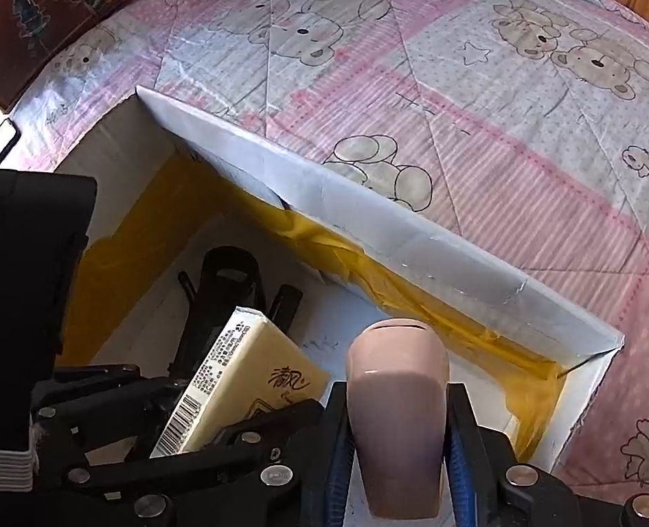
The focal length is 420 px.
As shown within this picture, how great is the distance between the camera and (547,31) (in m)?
0.306

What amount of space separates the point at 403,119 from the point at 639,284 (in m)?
0.195

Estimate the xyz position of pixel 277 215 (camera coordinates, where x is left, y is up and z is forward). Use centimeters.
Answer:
(2.1, 2.1, 18.6)

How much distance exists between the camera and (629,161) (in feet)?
0.770

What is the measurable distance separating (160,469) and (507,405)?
155 mm

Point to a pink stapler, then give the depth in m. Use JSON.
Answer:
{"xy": [398, 425], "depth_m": 0.093}

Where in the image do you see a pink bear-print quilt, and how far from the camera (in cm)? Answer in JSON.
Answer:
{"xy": [536, 110], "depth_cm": 26.9}

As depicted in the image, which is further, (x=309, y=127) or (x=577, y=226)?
(x=309, y=127)

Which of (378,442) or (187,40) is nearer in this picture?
(378,442)

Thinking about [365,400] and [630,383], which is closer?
[365,400]

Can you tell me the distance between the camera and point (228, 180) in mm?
196

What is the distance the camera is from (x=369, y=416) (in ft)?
0.310

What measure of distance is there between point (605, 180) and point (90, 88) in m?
0.529

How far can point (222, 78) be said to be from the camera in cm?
35.6

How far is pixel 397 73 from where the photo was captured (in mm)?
312

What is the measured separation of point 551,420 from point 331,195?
0.101m

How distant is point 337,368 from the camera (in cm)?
22.3

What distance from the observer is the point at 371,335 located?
3.90 inches

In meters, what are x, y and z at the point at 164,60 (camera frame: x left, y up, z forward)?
(0.182, 0.219, 0.400)
